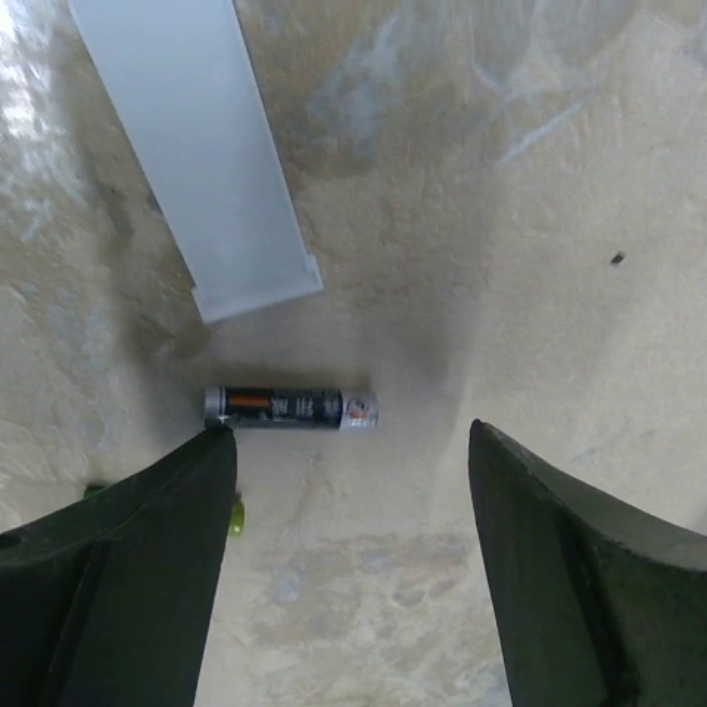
<question>How far left or right should I steer the arm to line up with the white plastic cover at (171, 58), in millimetres?</question>
<answer>29 millimeters to the left</answer>
<question>So how far away from us is the white plastic cover in this picture, in millimetres?</question>
<answer>approx. 94 millimeters</answer>
<question>How far are the tips of the gripper jaws from the dark battery, in millimetres?</question>
<answer>approx. 18 millimeters</answer>
